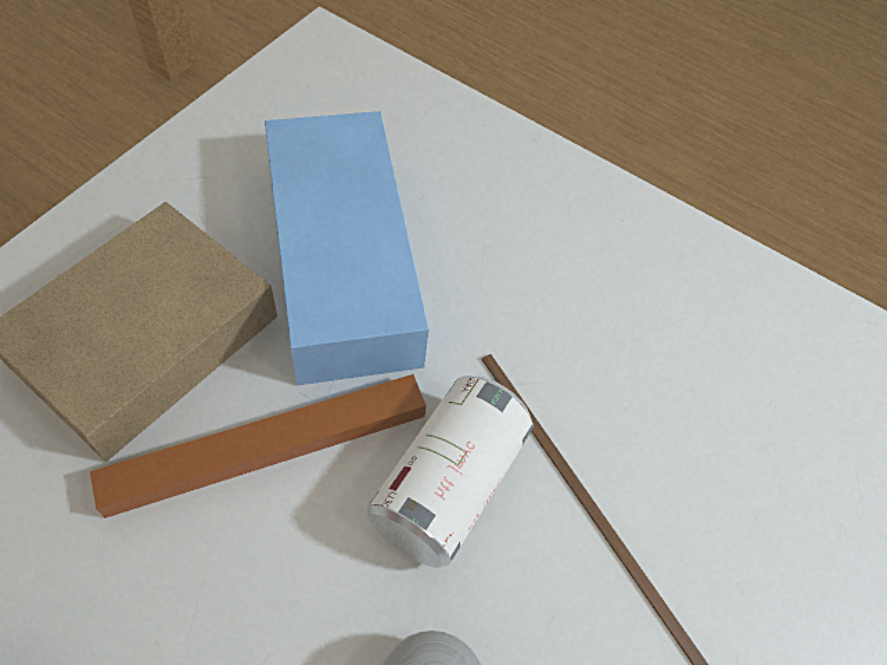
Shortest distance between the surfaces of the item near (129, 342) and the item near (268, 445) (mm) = 12
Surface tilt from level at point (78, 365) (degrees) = 0
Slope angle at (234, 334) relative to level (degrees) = 90
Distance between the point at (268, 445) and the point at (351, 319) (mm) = 108
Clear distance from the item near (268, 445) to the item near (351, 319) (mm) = 14
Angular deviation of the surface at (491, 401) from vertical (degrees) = 88
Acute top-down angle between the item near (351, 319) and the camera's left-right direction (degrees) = 79
